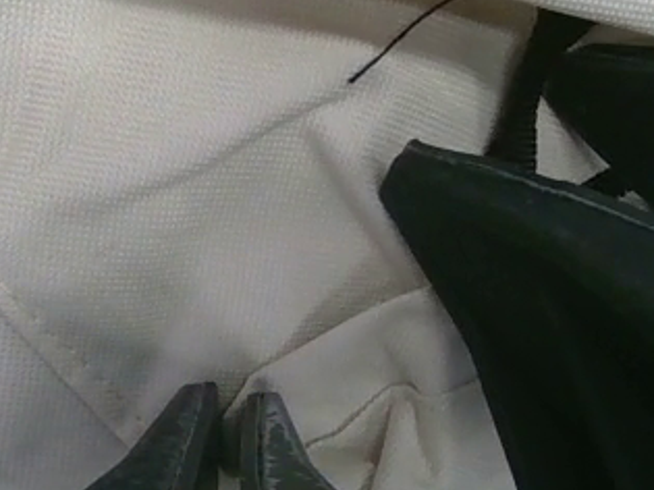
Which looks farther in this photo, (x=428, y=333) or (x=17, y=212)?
(x=428, y=333)

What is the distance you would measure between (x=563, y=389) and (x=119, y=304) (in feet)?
0.223

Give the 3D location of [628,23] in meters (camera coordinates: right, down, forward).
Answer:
(0.042, -0.031, 0.129)

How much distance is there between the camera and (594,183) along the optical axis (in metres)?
0.147

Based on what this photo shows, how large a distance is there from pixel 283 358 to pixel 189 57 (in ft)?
0.168

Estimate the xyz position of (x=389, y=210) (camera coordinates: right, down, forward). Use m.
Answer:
(0.009, -0.005, 0.139)

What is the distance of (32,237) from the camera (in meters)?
0.131

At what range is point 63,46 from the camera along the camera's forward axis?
0.125m

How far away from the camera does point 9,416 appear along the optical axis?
14.2 cm

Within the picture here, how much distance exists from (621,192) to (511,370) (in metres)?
0.040

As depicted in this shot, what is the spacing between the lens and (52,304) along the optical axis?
0.447 feet

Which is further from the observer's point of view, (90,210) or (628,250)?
(90,210)

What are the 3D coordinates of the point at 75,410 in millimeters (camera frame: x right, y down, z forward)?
(-41, 27, 145)

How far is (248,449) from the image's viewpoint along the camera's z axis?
0.118m

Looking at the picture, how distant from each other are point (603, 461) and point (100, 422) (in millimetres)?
81

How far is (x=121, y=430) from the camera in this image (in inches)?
5.84

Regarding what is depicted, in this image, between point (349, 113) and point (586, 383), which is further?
point (349, 113)

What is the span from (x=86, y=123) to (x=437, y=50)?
0.054m

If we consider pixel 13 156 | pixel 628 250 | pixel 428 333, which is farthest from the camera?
pixel 428 333

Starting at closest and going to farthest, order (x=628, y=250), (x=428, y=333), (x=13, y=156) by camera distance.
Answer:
1. (x=628, y=250)
2. (x=13, y=156)
3. (x=428, y=333)

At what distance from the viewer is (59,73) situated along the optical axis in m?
0.126

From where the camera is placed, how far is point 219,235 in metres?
0.139

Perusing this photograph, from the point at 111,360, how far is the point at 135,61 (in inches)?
1.90
